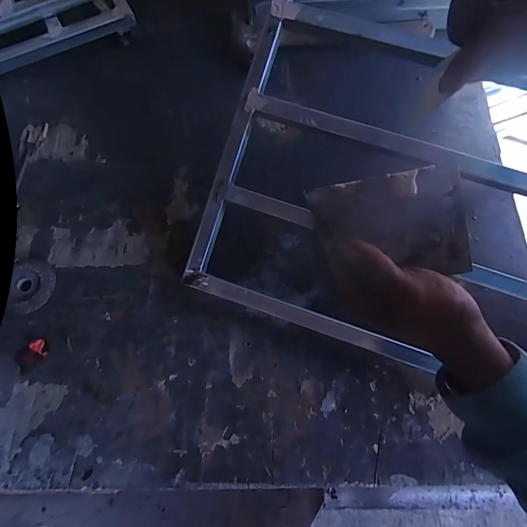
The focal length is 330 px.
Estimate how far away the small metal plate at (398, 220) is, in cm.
26.3
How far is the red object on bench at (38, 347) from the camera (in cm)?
39.0
